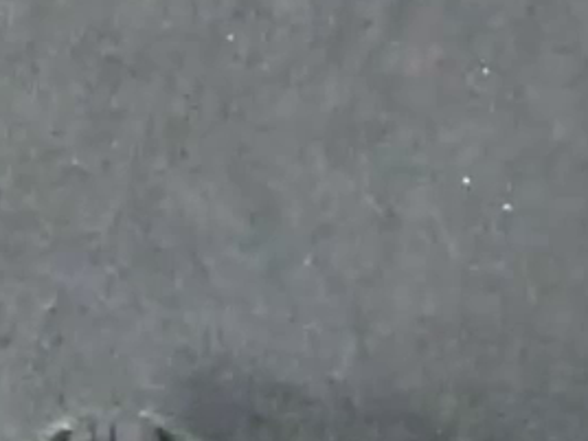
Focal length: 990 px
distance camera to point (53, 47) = 0.14 meters
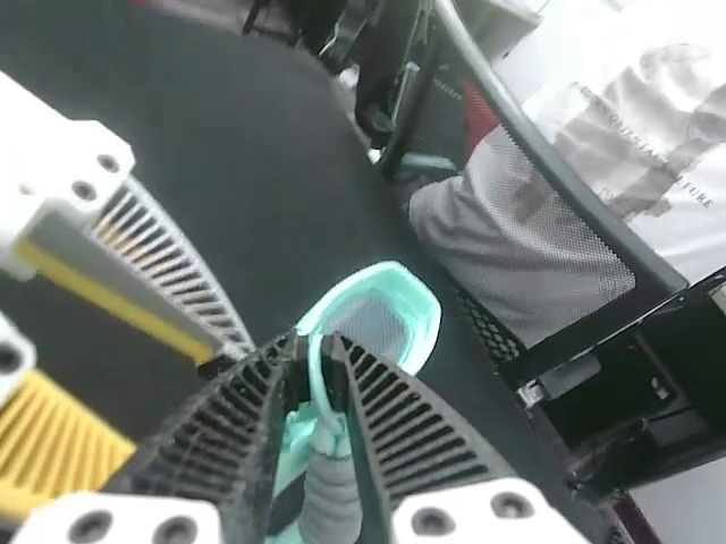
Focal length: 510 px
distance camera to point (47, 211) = 0.11 meters
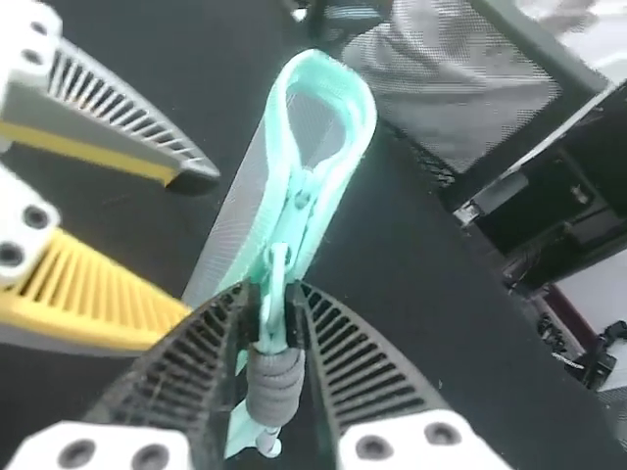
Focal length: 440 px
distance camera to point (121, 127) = 0.14 meters
